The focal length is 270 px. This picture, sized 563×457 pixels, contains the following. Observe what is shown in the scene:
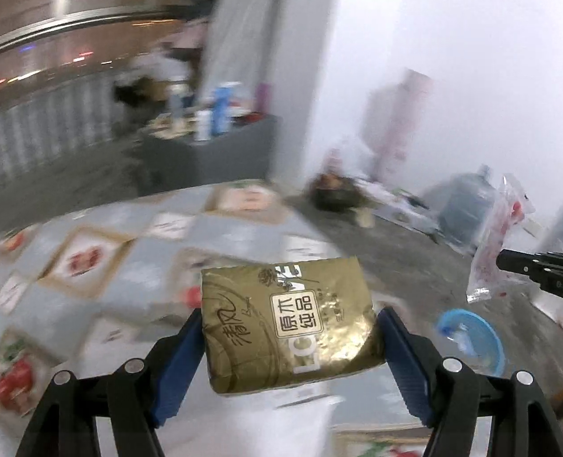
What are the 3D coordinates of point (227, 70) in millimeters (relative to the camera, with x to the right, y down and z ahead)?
(-274, -788, 1178)

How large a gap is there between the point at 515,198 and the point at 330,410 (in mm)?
286

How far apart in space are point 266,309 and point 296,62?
1350mm

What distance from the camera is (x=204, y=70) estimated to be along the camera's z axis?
1.147 meters

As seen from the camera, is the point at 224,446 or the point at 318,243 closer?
the point at 224,446

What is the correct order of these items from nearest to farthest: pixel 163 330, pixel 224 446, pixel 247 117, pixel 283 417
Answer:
pixel 224 446 < pixel 283 417 < pixel 163 330 < pixel 247 117

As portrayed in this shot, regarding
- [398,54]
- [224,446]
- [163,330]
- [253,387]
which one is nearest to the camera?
[253,387]

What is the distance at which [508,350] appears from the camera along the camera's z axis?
2.542ft

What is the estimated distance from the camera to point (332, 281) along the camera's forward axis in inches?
4.43

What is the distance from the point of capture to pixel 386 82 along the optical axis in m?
1.392

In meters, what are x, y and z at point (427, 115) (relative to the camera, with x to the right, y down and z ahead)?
(0.823, -0.662, 1.307)

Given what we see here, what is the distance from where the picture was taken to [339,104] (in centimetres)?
133.5

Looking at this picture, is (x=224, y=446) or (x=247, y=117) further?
(x=247, y=117)

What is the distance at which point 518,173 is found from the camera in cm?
106.5

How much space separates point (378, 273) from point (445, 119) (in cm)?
97.8

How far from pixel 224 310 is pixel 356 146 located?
5.118ft

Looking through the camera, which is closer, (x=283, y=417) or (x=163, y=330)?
(x=283, y=417)

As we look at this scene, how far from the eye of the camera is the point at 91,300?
271 mm

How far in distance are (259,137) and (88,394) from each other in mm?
1221

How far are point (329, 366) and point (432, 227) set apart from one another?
1457 mm

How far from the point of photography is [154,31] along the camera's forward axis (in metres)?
1.523

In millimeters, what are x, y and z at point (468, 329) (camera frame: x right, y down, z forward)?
(588, 312, 667)

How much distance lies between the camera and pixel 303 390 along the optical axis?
235 mm
